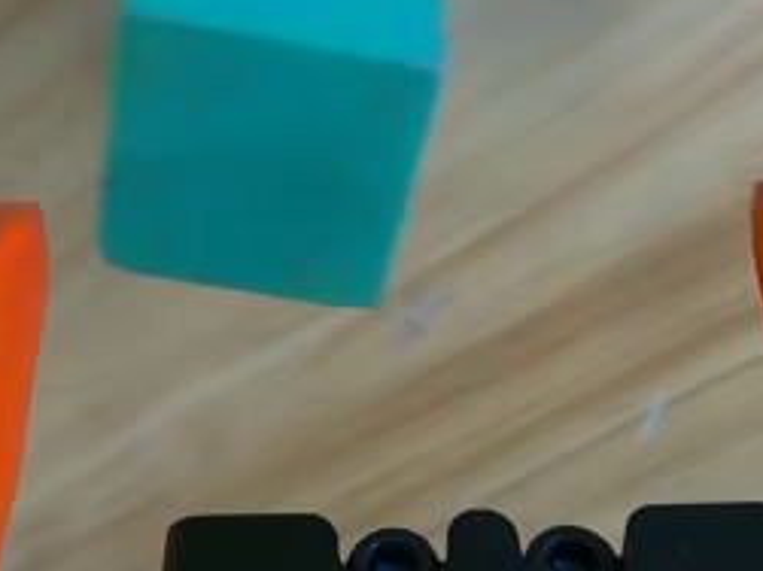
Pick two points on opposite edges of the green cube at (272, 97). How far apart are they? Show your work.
Physical size ≈ 3.9 cm
Endpoints: (116, 71), (430, 125)
Size in pixels = √((430 - 116)² + (125 - 71)²) = 319 px
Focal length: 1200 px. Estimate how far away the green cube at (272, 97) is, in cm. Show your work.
Depth = focal length × physical size / size in pixels = 1200 × 3.9 / 319 = 14.7 cm
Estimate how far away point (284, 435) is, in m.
0.24
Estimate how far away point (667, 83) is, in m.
0.19
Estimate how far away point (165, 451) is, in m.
0.24
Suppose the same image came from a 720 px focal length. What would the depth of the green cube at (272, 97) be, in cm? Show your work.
Depth = focal length × physical size / size in pixels = 720 × 3.9 / 319 = 8.8 cm
